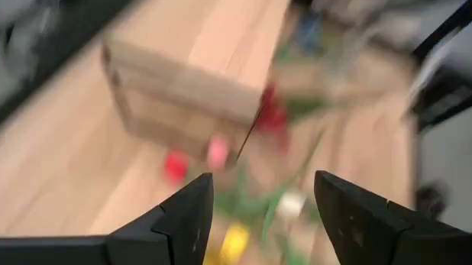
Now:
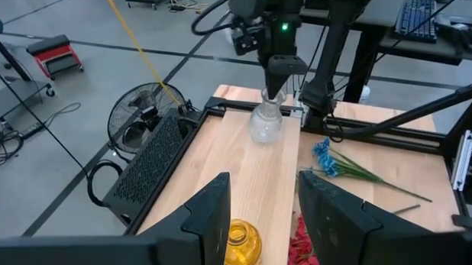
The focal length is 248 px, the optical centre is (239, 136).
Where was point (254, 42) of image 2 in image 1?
out of view
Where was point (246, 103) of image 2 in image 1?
out of view
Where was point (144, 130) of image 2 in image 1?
out of view
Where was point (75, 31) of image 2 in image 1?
out of view
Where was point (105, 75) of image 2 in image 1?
out of view
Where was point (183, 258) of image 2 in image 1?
on the gripper
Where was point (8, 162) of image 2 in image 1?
out of view
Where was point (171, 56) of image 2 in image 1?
out of view
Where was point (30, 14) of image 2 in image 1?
out of view
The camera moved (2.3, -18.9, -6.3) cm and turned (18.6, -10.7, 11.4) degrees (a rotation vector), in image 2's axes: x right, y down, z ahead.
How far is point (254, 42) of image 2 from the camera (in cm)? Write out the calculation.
Same point in image 1: out of view, so can't triangulate
Depth ~ 41.4 cm
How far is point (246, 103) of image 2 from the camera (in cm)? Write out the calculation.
Same point in image 1: out of view, so can't triangulate
Depth ~ 82.5 cm
